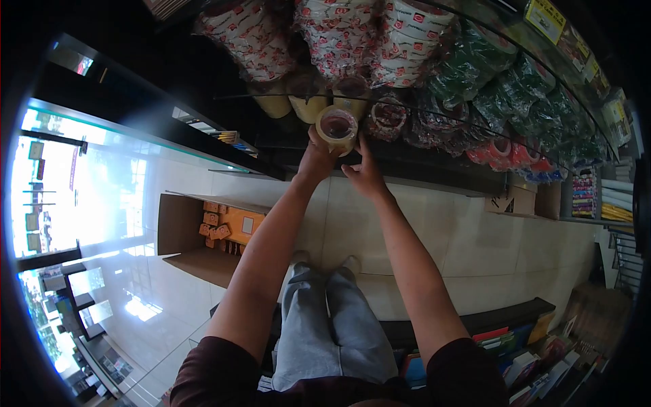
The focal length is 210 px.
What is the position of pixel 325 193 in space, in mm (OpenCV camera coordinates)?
(-31, -75, 1185)

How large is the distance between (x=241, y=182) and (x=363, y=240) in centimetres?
84.7

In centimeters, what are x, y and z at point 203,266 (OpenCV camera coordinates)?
(-58.8, 27.7, 80.0)

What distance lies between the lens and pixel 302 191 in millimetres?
412

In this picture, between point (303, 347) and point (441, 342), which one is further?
point (303, 347)

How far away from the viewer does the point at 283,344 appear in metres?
0.561

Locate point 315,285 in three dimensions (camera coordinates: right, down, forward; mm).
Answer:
(-82, 401, 1004)

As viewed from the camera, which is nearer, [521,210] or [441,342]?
[441,342]

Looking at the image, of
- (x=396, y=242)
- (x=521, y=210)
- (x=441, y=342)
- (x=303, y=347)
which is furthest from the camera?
(x=521, y=210)

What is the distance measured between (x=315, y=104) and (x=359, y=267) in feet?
3.117

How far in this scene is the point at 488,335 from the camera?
0.818 metres

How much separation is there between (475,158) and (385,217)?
1.358ft

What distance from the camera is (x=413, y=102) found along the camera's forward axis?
461mm

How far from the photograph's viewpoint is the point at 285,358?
48.9cm

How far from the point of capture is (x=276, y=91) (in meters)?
0.451

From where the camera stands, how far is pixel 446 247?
3.821 ft

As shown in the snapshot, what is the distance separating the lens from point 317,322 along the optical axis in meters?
0.673

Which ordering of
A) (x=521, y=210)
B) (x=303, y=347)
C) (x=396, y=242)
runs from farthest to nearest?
(x=521, y=210) → (x=303, y=347) → (x=396, y=242)

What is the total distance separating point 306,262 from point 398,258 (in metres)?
0.840

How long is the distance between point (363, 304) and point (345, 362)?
1.167 feet

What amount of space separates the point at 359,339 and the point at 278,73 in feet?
2.426

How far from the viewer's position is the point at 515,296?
3.684ft
